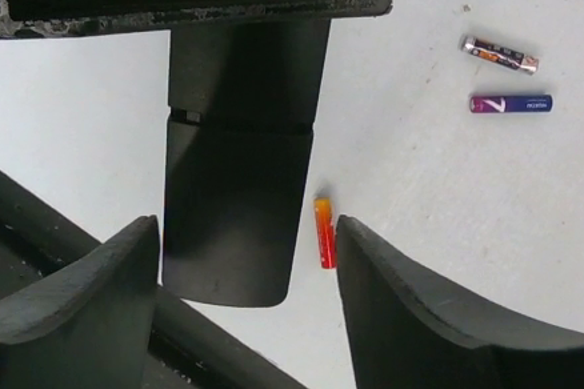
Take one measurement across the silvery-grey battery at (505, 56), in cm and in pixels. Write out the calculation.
Actual size ≈ 4.5 cm
Opposite edges: (462, 42), (538, 67)
Size in pixels = √((538 - 462)² + (67 - 42)²) = 80 px
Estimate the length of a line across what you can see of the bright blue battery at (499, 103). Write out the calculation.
Actual size ≈ 4.5 cm
Opposite edges: (471, 103), (552, 103)
Size in pixels = 552 - 471 = 81 px
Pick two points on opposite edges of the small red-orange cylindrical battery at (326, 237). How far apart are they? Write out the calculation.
Actual size ≈ 4.4 cm
Opposite edges: (321, 198), (330, 268)
Size in pixels = √((330 - 321)² + (268 - 198)²) = 71 px
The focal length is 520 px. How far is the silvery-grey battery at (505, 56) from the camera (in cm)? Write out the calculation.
Depth = focal length × actual size / size in pixels = 520 × 4.5 / 80 = 29.2 cm
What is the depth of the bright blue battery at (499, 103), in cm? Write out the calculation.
Depth = focal length × actual size / size in pixels = 520 × 4.5 / 81 = 28.9 cm
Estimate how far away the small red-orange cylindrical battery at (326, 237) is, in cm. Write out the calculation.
Depth = focal length × actual size / size in pixels = 520 × 4.4 / 71 = 32.2 cm
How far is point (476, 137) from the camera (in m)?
0.313
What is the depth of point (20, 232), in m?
0.360
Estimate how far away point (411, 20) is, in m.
0.312
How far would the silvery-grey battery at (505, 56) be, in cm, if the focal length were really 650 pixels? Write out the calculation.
Depth = focal length × actual size / size in pixels = 650 × 4.5 / 80 = 36.6 cm
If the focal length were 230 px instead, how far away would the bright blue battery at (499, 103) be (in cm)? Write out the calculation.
Depth = focal length × actual size / size in pixels = 230 × 4.5 / 81 = 12.8 cm
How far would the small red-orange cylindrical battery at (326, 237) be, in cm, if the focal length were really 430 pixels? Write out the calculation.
Depth = focal length × actual size / size in pixels = 430 × 4.4 / 71 = 26.6 cm
